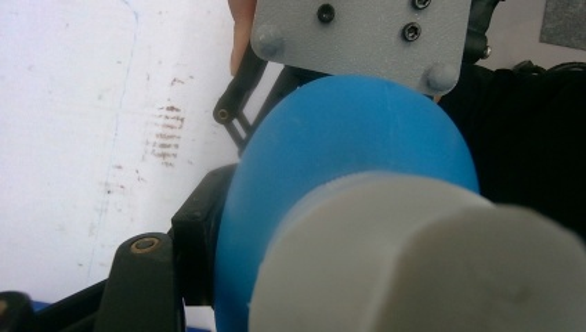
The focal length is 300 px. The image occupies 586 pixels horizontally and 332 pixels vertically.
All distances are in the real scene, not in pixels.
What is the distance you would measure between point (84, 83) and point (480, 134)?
0.533 metres

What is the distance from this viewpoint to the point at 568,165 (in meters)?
0.334

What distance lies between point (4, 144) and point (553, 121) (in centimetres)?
66.5

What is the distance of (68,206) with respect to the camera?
14.09 inches

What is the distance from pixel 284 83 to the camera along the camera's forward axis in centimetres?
13.7

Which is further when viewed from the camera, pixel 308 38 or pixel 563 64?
pixel 563 64

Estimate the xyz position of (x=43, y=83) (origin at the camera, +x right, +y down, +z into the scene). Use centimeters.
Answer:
(-29.9, -9.9, 35.6)

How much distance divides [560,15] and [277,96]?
142.6 cm

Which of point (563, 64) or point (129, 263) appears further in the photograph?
point (563, 64)

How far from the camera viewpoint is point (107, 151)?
1.176 feet

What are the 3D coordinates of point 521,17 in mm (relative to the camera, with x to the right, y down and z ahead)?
(815, -532, 1062)

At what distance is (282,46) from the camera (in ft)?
0.408

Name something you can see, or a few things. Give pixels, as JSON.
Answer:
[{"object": "white cap", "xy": [420, 264]}]

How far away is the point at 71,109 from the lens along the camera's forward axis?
35.7 centimetres

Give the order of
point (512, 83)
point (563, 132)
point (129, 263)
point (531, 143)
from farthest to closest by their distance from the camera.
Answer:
point (512, 83)
point (531, 143)
point (563, 132)
point (129, 263)

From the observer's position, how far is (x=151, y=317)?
6.0 cm

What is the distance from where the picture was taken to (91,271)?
35.9cm

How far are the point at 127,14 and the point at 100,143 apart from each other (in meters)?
0.158
